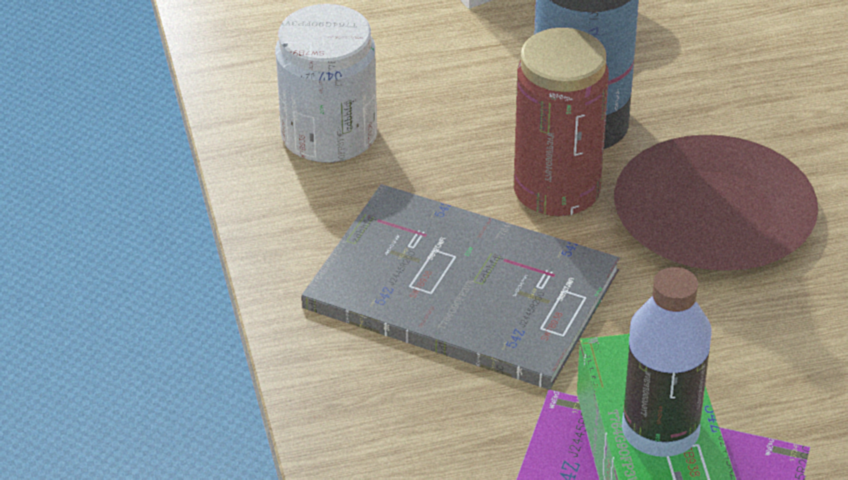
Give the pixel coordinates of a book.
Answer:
[463,285]

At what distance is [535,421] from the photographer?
5.656 ft

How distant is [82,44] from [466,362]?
5.623ft

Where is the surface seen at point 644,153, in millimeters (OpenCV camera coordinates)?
(193, -76, 1935)

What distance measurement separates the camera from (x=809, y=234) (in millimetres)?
1858

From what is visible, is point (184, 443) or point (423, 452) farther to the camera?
point (184, 443)

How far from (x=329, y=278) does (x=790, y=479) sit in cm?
42.1

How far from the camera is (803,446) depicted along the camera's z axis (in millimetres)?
1660

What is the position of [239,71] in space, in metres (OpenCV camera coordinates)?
(-0.170, -0.156, 2.044)

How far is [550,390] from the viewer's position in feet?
5.59

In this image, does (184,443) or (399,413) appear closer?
(399,413)

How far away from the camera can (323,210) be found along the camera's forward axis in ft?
6.25

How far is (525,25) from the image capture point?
209.3 cm

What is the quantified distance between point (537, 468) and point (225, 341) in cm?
128.7

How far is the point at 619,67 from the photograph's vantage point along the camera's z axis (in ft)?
6.25

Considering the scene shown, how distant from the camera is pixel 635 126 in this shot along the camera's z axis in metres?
1.98

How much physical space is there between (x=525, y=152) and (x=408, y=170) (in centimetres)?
12.9
